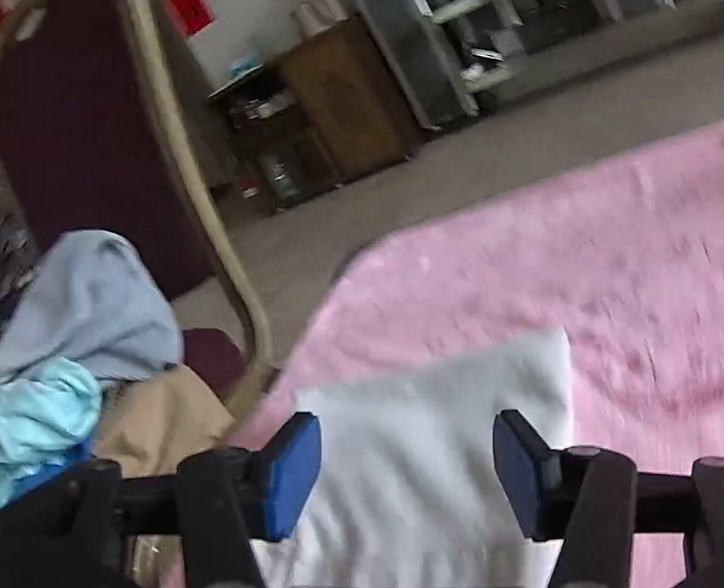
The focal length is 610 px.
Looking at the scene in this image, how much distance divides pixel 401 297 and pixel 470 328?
0.409 feet

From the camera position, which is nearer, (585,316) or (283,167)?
(585,316)

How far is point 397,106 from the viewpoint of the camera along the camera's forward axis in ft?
8.085

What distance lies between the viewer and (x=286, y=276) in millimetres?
2094

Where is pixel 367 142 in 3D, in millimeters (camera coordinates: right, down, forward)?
(19, -633, 2484)

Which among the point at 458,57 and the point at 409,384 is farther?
the point at 458,57

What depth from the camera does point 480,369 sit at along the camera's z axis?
0.445 meters

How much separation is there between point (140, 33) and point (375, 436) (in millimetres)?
472

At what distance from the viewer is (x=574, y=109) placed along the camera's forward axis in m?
2.027

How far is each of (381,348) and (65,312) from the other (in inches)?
11.64

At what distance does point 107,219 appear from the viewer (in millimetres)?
682

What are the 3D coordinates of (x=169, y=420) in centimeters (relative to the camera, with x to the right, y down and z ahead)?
(-16.5, 10.8, 49.3)

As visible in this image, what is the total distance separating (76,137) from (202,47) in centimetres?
237.7

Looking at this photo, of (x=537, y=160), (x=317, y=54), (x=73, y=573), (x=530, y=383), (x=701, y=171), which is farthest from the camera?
(x=317, y=54)

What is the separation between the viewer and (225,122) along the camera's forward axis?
2.654m

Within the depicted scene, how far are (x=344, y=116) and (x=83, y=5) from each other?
1914 mm

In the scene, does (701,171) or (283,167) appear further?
(283,167)

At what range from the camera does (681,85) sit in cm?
174.1

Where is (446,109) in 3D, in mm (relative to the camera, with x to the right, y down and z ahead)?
(348, -774, 2447)

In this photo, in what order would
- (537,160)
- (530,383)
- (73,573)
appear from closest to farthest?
(73,573)
(530,383)
(537,160)

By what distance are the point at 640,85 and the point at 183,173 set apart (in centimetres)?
183.3

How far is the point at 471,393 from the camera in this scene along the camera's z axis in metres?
0.426

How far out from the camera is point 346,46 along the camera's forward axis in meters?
2.271
